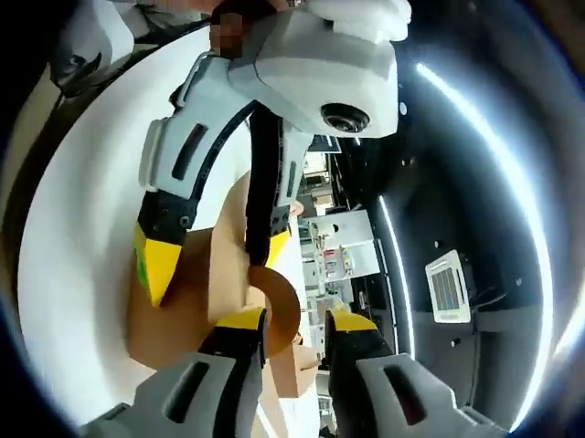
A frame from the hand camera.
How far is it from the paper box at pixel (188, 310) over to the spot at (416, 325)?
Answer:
4122 mm
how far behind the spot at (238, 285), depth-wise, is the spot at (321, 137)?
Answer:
512 mm
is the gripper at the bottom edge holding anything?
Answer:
no, its jaws look open with nothing gripped between them.
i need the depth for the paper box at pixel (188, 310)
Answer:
87 mm
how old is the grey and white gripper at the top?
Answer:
i can't tell its age from a photo.
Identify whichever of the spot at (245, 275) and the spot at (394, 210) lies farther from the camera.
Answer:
the spot at (394, 210)
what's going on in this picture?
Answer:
it's a fisheye view of a room with strip lights, where a gripper with yellow tips at the bottom faces another yellow-tipped gripper over some brown cardboard-looking pieces on a white surface.
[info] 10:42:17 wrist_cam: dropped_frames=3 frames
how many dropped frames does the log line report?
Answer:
3 frames
